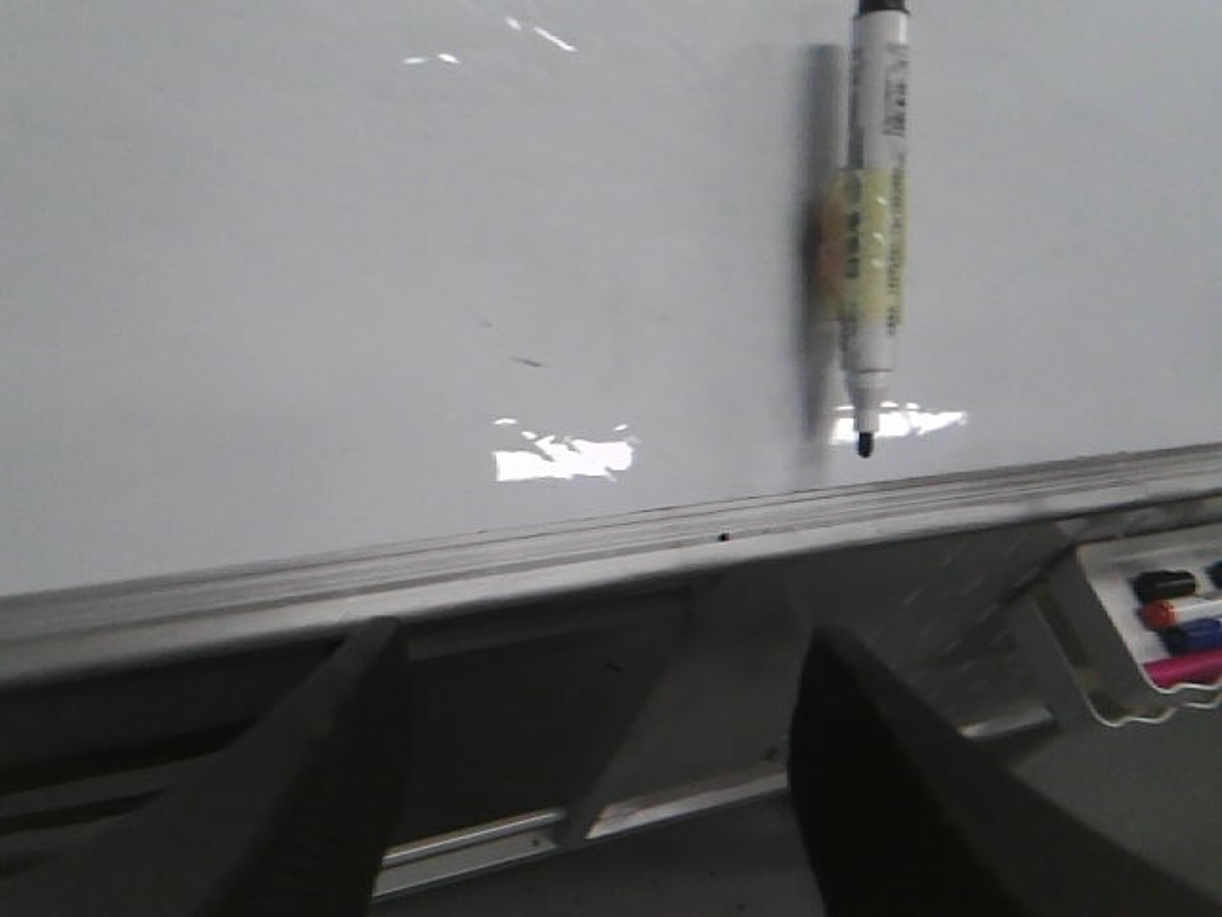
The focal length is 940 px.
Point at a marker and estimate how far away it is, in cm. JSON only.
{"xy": [875, 180], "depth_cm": 27.4}
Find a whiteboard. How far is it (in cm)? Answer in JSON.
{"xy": [367, 272], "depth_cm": 24.0}
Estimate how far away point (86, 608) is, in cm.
22.1
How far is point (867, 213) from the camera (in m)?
0.274
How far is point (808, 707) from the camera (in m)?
0.109
